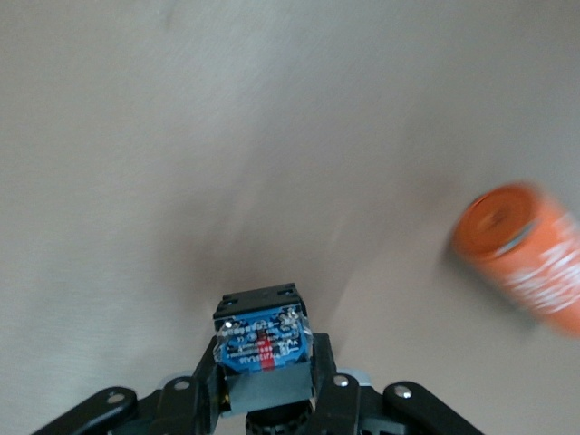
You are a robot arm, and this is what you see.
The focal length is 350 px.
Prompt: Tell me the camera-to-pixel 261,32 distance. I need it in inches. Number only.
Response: 6.3

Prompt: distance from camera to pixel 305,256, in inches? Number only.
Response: 7.0

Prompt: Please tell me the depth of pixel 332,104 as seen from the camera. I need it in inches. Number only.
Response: 6.7

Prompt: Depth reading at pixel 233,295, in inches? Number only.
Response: 5.9

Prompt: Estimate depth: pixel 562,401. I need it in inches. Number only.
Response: 9.0

